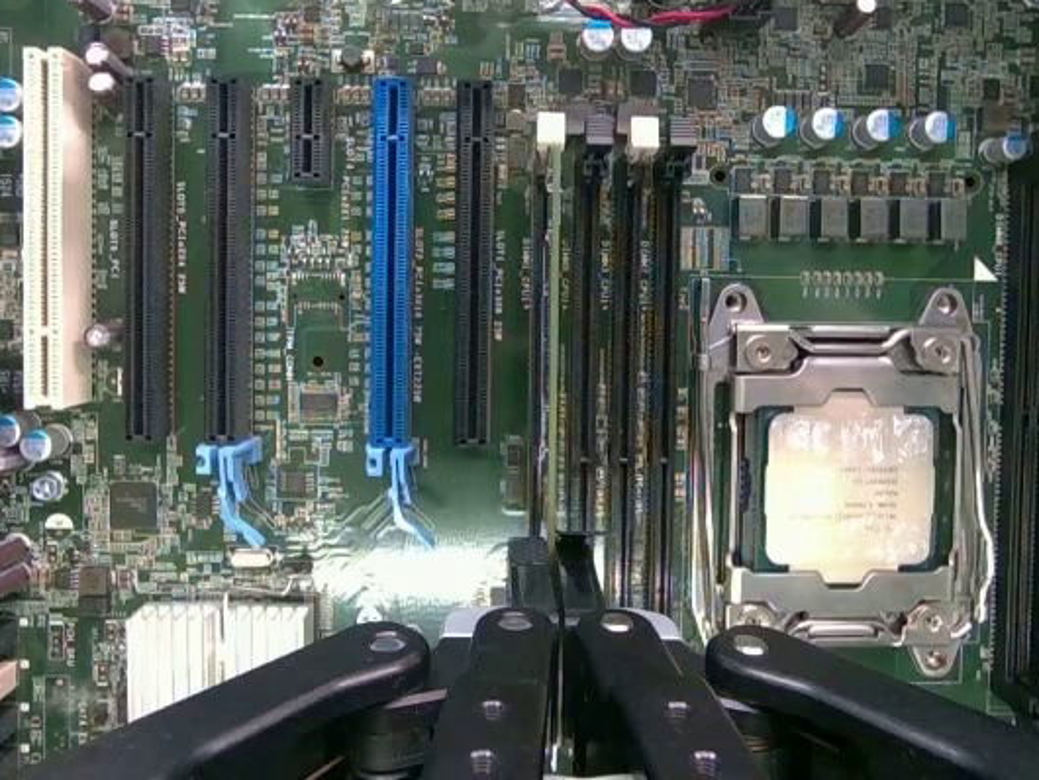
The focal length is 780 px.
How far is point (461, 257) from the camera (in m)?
0.195
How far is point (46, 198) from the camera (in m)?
0.184
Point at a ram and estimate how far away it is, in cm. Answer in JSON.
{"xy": [555, 332], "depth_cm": 19.6}
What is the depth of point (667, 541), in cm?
20.1
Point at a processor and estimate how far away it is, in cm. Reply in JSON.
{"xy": [851, 494], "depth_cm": 19.6}
